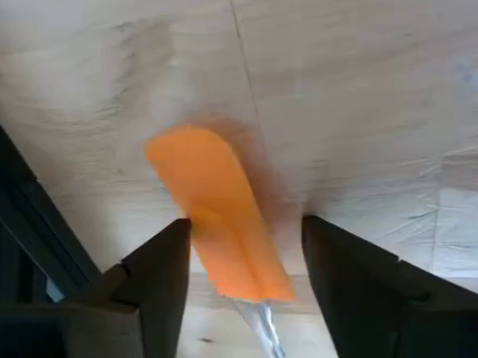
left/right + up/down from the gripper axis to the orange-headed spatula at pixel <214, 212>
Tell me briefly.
About 0.9 cm left and 0.5 cm up.
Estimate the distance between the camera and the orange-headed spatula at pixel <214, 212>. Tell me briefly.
10.8 cm from the camera.
